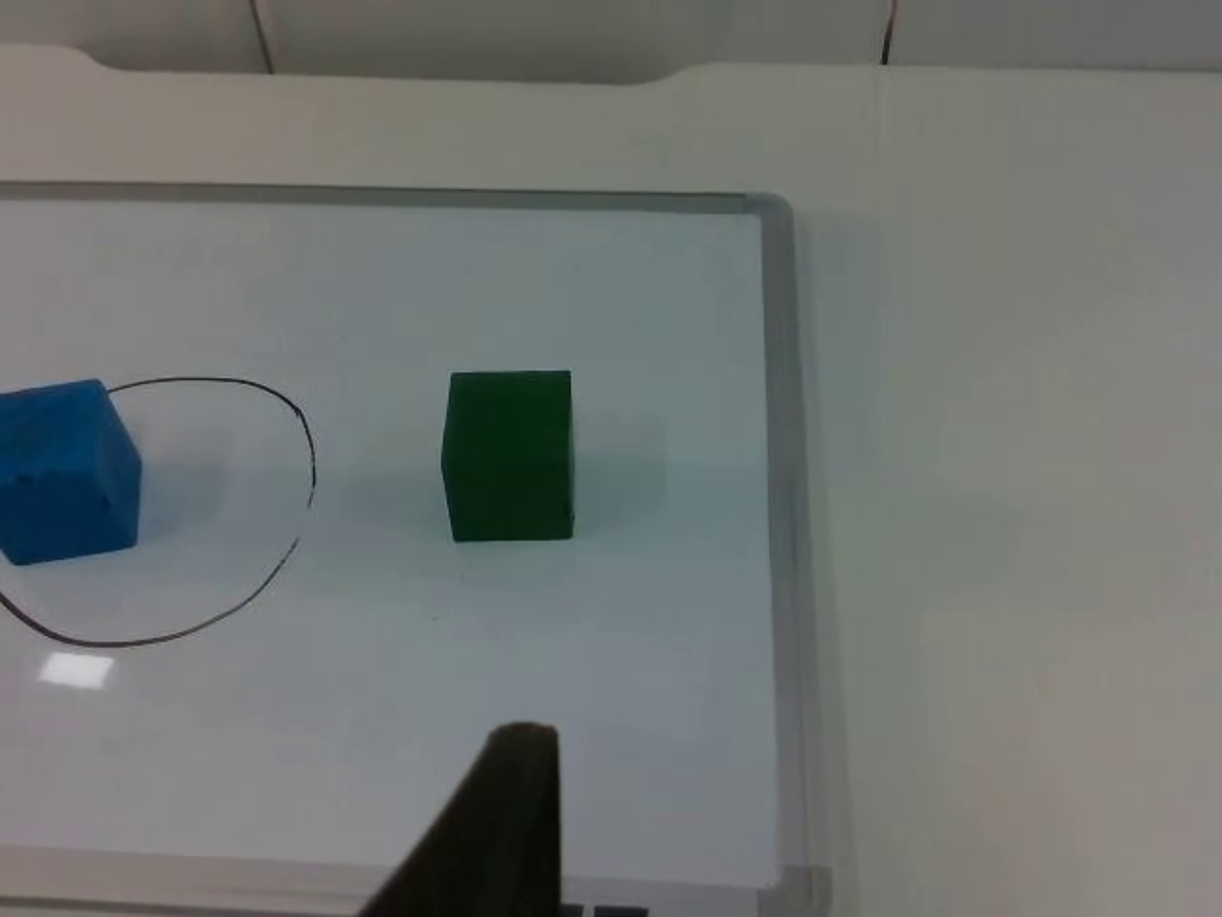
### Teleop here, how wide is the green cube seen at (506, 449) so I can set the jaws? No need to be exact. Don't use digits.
two inches

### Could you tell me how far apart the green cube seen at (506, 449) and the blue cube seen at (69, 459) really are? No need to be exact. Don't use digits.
six inches

